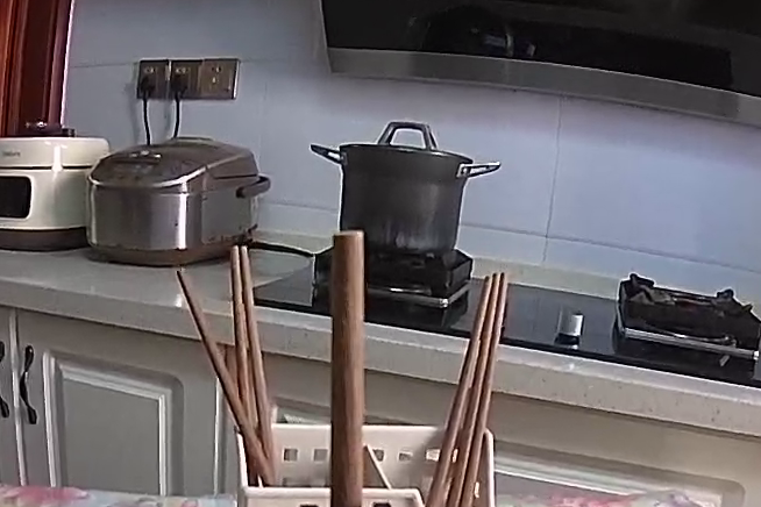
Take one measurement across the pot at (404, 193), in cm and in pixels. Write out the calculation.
Physical span ≈ 23.6 cm
Opposite edges: (323, 145), (459, 216)
Apparent span = √((459 - 323)² + (216 - 145)²) = 153 px
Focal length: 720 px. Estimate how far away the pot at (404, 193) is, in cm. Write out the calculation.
Depth = focal length × physical span / apparent span = 720 × 23.6 / 153 = 111.1 cm
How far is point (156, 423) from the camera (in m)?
1.00
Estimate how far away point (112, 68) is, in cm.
153.2
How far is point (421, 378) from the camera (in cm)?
84.3
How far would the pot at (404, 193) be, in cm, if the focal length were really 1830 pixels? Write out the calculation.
Depth = focal length × physical span / apparent span = 1830 × 23.6 / 153 = 282.3 cm
